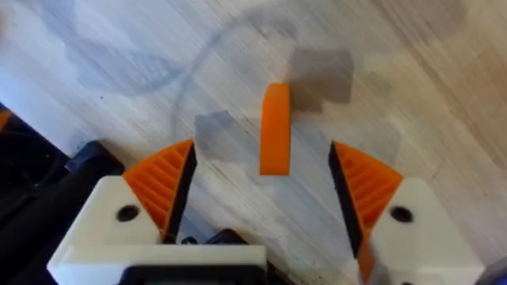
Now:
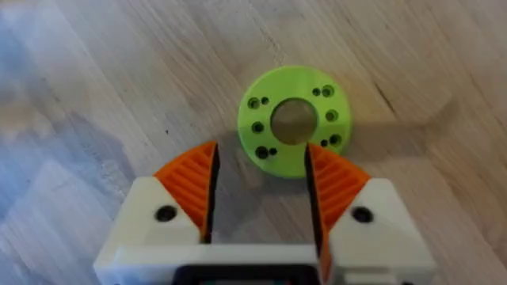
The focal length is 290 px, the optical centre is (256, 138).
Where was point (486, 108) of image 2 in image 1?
out of view
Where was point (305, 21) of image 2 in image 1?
out of view
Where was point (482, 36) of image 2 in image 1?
out of view
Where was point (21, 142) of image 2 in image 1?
out of view
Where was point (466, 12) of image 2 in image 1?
out of view
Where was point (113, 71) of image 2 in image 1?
out of view
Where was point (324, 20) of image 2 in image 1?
out of view
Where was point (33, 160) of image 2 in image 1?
out of view
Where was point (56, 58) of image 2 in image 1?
out of view
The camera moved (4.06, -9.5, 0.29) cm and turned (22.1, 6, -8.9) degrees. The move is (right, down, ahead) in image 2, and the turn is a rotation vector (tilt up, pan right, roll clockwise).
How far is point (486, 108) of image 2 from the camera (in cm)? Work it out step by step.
Match in image 1: out of view, so can't triangulate
Estimated depth ≈ 23.5 cm
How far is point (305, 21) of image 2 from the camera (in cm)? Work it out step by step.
Match in image 1: out of view, so can't triangulate
Estimated depth ≈ 24.1 cm
